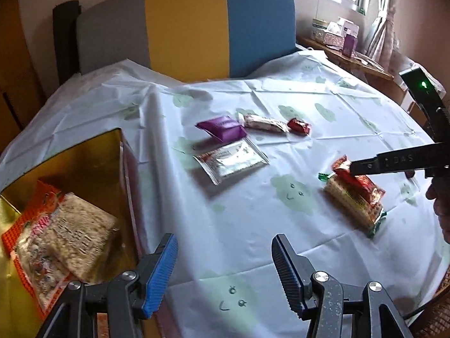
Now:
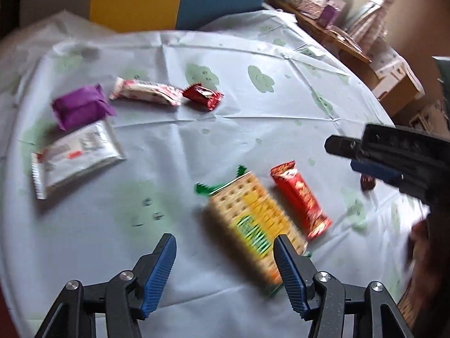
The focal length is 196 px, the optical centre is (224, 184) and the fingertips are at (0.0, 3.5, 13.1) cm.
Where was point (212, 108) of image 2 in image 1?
[307, 133]
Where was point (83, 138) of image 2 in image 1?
[238, 148]
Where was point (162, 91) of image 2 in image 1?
[275, 122]
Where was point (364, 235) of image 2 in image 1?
[415, 205]
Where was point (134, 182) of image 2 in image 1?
[280, 175]
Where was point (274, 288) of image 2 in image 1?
[372, 232]
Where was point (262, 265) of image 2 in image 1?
[362, 217]
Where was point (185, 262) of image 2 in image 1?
[322, 217]
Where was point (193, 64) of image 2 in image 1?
[281, 105]
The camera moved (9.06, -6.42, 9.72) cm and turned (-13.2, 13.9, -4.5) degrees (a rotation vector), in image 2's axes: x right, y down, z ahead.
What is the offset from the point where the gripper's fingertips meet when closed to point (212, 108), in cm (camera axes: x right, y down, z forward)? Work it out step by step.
Match in image 1: (307, 133)
Lens distortion: too large to triangulate
Estimated depth ~ 20.9 cm
Right of the camera ~ -1.3 cm
Down from the camera ~ -8.7 cm
From the fingertips = (right, down, depth) - fingertips = (-1.3, -8.7, 20.9) - (0.0, 3.5, 13.1) = (-1.3, -12.2, 7.8) cm
Would closing now pinch that exact spot? no
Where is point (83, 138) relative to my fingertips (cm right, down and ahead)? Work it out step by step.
Match in image 1: (238, 148)
Lens distortion: too large to triangulate
Estimated depth ~ 13.9 cm
Right of the camera ~ -12.6 cm
Down from the camera ~ -4.2 cm
From the fingertips = (right, down, depth) - fingertips = (-12.6, -4.2, 13.9) - (0.0, 3.5, 13.1) = (-12.6, -7.7, 0.8) cm
Would closing now pinch that exact spot? no
